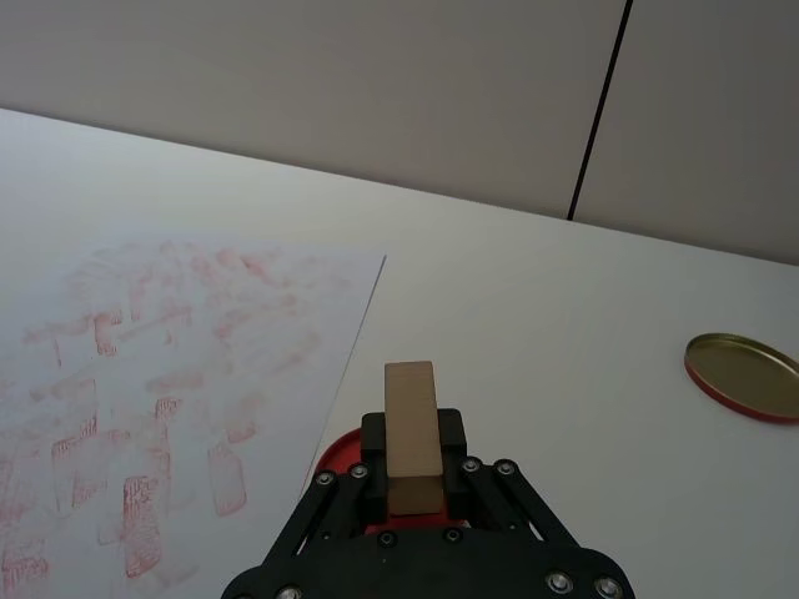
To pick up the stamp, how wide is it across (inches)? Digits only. 0.7
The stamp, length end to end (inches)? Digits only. 1.9
